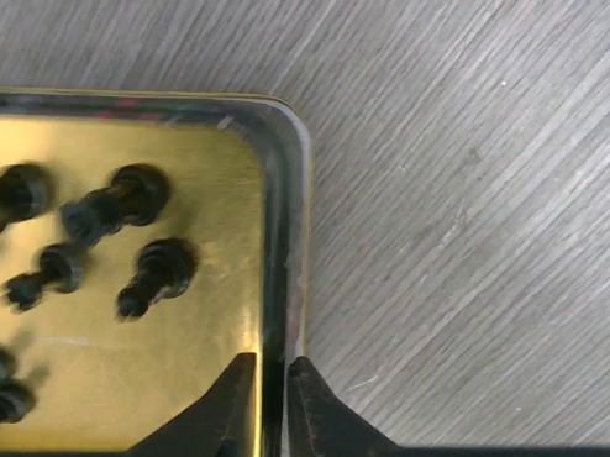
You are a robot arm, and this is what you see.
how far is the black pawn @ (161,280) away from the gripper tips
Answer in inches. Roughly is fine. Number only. 2
